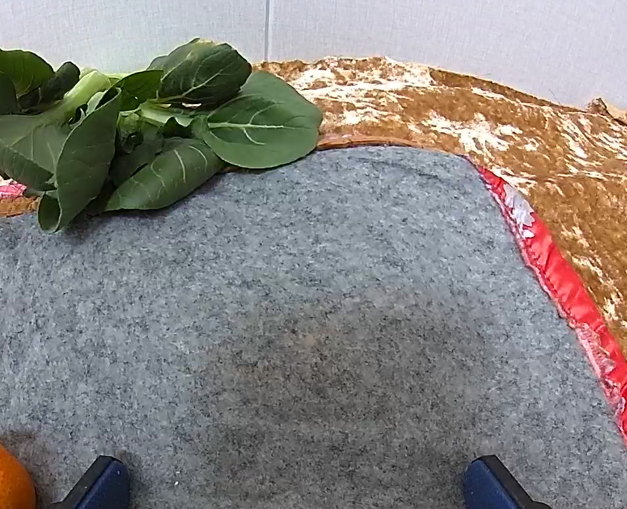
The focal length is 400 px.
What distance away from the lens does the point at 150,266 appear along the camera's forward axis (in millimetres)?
129

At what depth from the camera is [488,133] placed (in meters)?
0.226

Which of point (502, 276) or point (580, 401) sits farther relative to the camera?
point (502, 276)

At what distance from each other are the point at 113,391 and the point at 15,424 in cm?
3.8

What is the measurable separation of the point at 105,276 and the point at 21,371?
0.148 feet

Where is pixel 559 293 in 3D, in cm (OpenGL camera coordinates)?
(9.4, -1.0, -13.4)

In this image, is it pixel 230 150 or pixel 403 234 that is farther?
pixel 230 150

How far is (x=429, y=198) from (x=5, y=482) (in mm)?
176

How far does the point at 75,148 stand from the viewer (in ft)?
0.370

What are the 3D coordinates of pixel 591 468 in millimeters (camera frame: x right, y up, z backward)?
(90, -61, -92)

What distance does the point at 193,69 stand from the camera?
15.9 centimetres

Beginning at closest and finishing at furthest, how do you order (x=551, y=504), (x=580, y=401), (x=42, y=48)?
(x=551, y=504)
(x=580, y=401)
(x=42, y=48)

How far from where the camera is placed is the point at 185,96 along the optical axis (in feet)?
0.551

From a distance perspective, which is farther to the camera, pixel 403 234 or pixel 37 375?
pixel 403 234

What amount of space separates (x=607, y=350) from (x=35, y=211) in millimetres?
249

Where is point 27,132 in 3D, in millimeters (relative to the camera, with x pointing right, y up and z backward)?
(-110, 56, -126)

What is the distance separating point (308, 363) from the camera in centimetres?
11.3

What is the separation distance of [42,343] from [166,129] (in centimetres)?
11.0

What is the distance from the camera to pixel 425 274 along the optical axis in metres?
0.135

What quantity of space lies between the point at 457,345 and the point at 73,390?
123mm

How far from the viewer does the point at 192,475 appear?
0.303 ft

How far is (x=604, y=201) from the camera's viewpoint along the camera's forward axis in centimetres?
18.2

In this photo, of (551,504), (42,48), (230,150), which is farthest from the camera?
(42,48)
